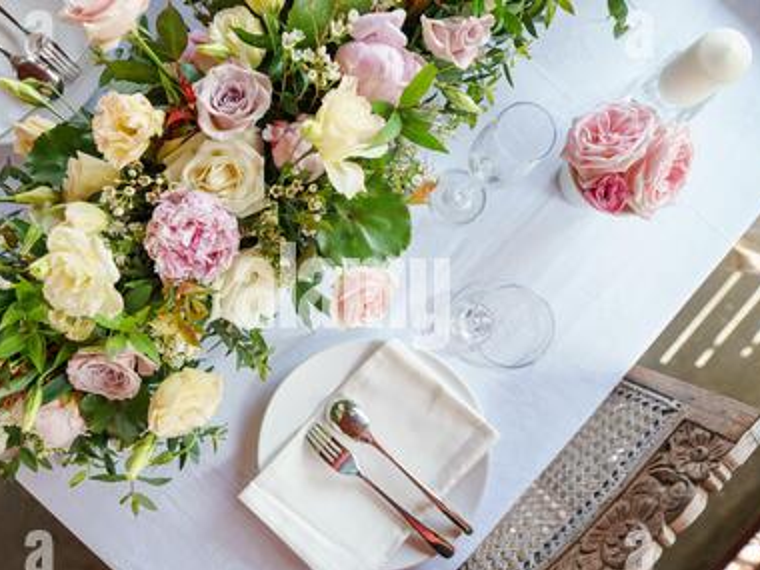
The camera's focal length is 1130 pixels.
width of the white folded napkin at pixel (x=347, y=501) in scene	0.2 m
point-to-point distance the white pillar candle at pixel (x=707, y=69)–the white folded napkin at pixel (x=347, y=501)	0.6 m
